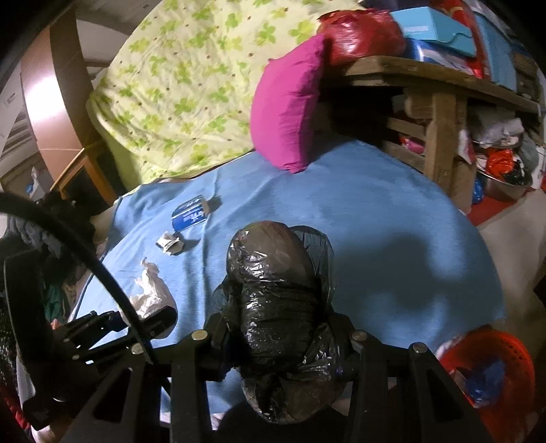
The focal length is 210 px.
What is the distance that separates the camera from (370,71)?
0.937 feet

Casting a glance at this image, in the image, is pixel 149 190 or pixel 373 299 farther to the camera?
pixel 149 190

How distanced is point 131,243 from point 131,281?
20.8 cm

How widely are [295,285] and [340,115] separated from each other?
111.9cm

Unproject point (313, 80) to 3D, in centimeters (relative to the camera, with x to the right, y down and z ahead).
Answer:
(8.4, -36.2, 37.0)

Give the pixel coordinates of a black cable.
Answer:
[102,272]

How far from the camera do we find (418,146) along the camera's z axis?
1.912ft

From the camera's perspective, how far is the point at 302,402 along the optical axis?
7.3 cm

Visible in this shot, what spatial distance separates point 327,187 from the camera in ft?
1.323

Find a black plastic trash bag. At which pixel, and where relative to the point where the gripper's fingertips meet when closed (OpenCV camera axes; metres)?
(276, 292), offset (-0.001, -0.011, -0.030)

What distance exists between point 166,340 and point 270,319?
0.240m

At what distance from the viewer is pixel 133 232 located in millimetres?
604

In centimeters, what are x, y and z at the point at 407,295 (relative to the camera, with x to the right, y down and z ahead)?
(15.5, 6.5, 20.6)

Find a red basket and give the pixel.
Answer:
(512, 361)

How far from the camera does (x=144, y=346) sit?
0.194 feet

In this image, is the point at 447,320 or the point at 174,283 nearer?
the point at 447,320

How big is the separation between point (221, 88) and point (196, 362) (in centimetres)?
112.4

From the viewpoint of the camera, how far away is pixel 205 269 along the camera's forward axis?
330 mm

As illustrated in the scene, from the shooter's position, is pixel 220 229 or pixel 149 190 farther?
pixel 149 190

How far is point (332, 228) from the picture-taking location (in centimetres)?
31.5
